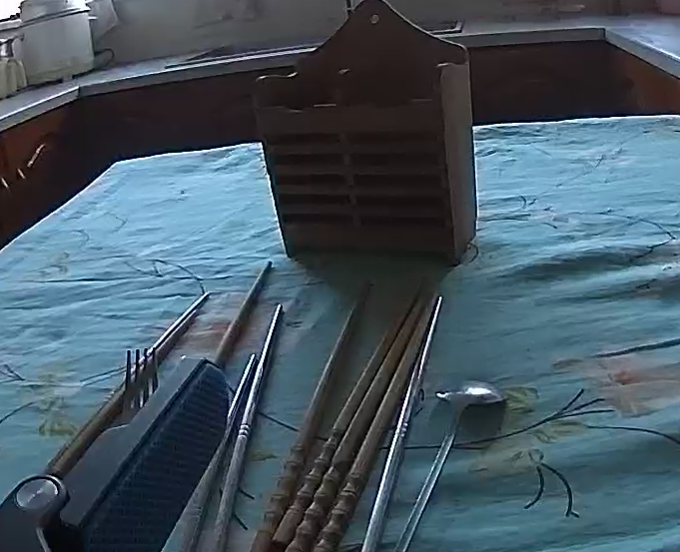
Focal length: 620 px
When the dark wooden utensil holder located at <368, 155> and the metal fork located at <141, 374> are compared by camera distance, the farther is the dark wooden utensil holder.
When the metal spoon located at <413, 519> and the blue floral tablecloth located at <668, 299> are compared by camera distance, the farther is the blue floral tablecloth.
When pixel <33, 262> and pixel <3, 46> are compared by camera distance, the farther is pixel <3, 46>.
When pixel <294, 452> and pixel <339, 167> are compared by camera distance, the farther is pixel <339, 167>.
